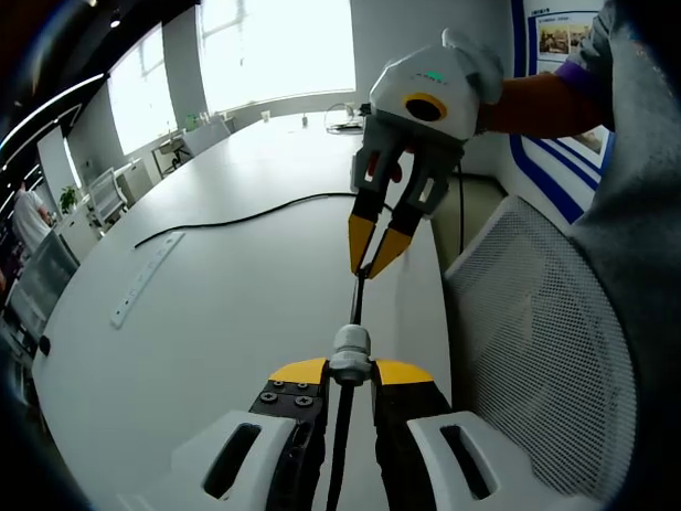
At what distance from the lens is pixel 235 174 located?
734 mm

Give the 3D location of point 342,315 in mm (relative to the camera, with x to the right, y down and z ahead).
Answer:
(3, 79, 303)

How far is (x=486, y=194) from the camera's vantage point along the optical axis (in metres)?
1.902

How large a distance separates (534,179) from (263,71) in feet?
9.161

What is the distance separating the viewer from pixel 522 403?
0.137 meters

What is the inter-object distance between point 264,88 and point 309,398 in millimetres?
2809

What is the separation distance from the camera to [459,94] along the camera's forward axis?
0.319 feet

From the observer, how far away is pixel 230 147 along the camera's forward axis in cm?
110.7

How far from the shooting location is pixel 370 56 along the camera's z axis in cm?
155.3

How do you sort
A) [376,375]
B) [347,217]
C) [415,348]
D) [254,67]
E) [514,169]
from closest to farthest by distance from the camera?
1. [376,375]
2. [415,348]
3. [347,217]
4. [514,169]
5. [254,67]

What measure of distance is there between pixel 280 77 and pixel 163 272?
7.948 feet

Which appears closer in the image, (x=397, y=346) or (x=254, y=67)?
(x=397, y=346)

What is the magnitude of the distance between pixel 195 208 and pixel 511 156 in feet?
7.780

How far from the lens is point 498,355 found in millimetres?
199

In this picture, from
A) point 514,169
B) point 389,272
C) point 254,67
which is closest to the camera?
point 389,272

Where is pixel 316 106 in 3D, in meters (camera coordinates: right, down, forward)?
(-0.258, -1.503, 2.006)

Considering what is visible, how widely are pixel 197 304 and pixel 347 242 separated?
28.4cm

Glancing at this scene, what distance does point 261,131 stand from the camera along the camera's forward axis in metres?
1.292

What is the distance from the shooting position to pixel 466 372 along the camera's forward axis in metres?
0.229

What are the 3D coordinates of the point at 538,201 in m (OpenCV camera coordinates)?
(1.509, -0.419, 1.278)

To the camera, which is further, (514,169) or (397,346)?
(514,169)

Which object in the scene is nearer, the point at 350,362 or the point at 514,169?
the point at 350,362

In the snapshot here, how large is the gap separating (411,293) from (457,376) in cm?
13.6
